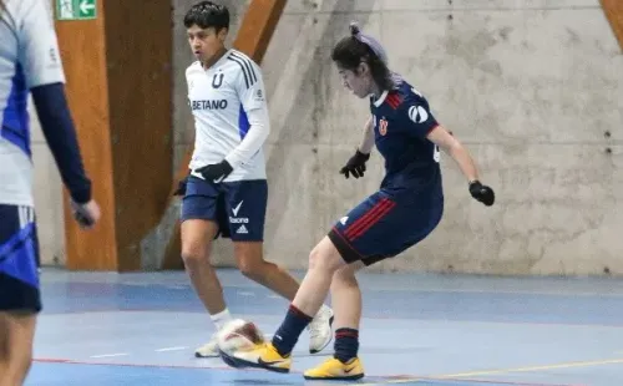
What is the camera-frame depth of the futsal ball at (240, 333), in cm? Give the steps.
Opposite edges: (216, 338), (264, 338)
Physical span across the view ~ 23.8 cm
Span in pixels = 264 - 216 = 48 px
Focal length ~ 3030 px
Distance = focal length * physical span / span in pixels = 3030 * 23.8 / 48 = 1502.4 cm
